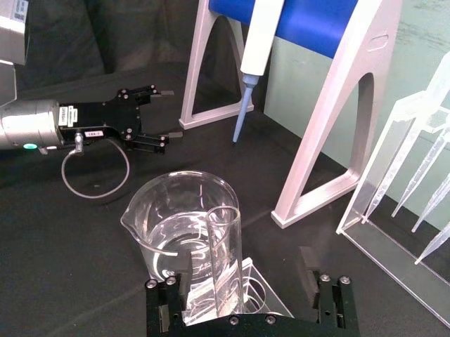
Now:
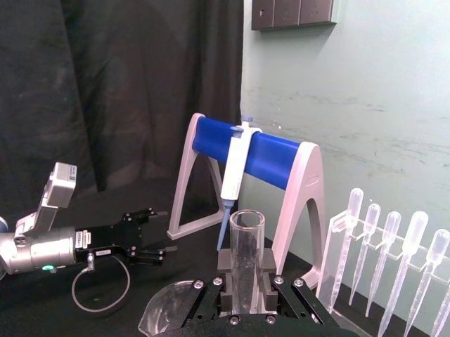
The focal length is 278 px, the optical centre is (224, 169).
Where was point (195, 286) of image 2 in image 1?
on the gripper
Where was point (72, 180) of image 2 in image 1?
[18, 19]
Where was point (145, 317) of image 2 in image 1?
[130, 211]
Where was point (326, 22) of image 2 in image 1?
out of view
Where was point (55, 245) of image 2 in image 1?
[31, 119]
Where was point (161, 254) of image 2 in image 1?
[163, 140]
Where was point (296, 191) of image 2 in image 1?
[351, 56]
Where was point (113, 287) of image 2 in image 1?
[115, 174]
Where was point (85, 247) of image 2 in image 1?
[70, 125]
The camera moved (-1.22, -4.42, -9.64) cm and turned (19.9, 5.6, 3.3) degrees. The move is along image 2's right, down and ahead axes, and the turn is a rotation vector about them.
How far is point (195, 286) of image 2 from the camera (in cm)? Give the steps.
Match in image 1: it moves with the camera, so can't triangulate
Depth ≈ 13.5 cm
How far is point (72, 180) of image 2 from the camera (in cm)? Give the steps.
Match in image 1: (18, 19)
Lens distortion: small
With the camera's turn undone = (18, 19) rotated by (-19.9, -5.6, -3.3) degrees = (-6, 133)
Parallax in x = -6 − 72 = -78 px
Pixels from centre = -6 − 224 = -230 px
Depth = (focal length × move right − pixels from centre × move ahead) / parallax = (278 × (-1.22) − (-230) × (-9.64)) / (-78) = (-339.16 − 2217.2) / (-78) = -2556.36 / (-78) = 32.8 cm
